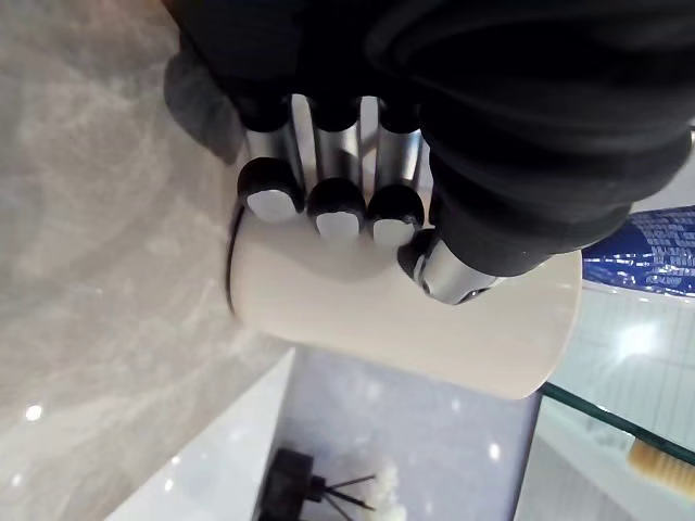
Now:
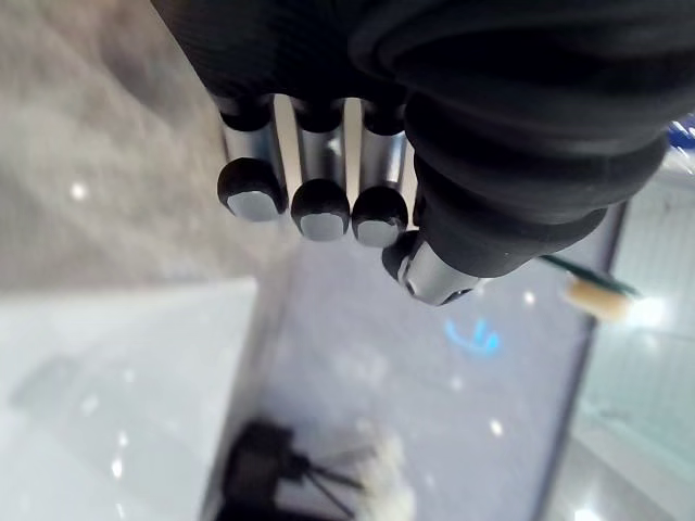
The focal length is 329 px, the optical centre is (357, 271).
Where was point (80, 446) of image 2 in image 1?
[176, 471]
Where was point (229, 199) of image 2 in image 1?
moved
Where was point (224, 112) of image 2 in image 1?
on the gripper
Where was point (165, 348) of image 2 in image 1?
[234, 404]
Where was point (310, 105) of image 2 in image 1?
on the gripper
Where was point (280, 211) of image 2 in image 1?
on the gripper
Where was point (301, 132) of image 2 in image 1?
on the gripper
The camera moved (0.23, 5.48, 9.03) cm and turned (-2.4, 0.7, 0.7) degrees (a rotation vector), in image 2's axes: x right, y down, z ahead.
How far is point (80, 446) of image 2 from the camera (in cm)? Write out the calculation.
Match in image 1: (176, 471)
Lens distortion: small
Corrected for the turn = (176, 471) rotated by (2.4, -0.7, -0.7) degrees = (178, 456)
Disparity in x = 178 − 80 = 98 px
Pixels from centre = 178 − 357 = -179 px
Depth = (focal length × move right − pixels from centre × move ahead) / disparity = (329 × 0.23 − (-179) × 9.03) / 98 = (75.67 − (-1616.37)) / 98 = 1692.04 / 98 = 17.3 cm
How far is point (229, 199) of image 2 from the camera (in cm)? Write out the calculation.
Match in image 1: it moved, so can't triangulate
Estimated depth ≈ 10.3 cm
